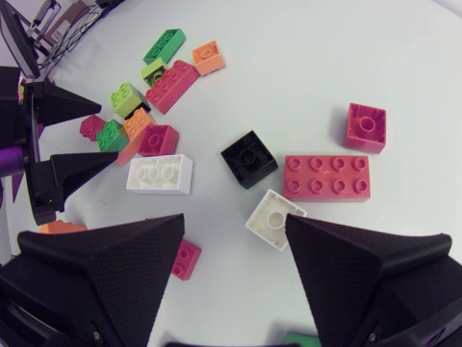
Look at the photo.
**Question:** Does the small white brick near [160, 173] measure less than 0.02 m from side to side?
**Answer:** no

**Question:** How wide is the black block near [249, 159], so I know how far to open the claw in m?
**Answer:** I'd say 0.031 m.

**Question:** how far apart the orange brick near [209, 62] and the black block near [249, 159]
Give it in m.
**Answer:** About 0.125 m apart.

